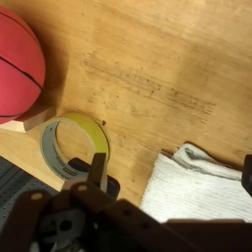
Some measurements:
**From the camera's point of view, is the yellow tape roll @ <93, 131> more than 10 cm away? True or false?**
true

**Tell me the distance from the viewpoint to the point at <54, 73>. Roughly is fine.**
29 cm

**Say the depth of the point at <149, 165>. Roughly is fine.**
29 cm

**At what distance from the camera does the point at <224, 53> appear? Roughly is fine.**
21 cm

**From this vantage point, how far off is the point at <247, 234>? Roughly is fine.**
9 cm

**Distance of the point at <64, 113> from camera < 15 cm? True or false?**
false

